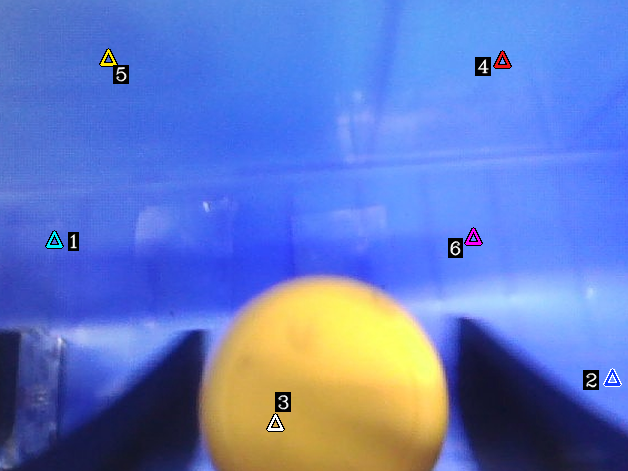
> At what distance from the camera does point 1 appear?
18.0cm
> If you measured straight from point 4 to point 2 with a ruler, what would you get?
10.3cm
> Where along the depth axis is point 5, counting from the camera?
11.6cm
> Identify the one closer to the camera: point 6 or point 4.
point 4
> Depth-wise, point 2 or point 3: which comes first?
point 3
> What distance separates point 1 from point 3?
12.5cm
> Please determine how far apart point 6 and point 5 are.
12.1cm
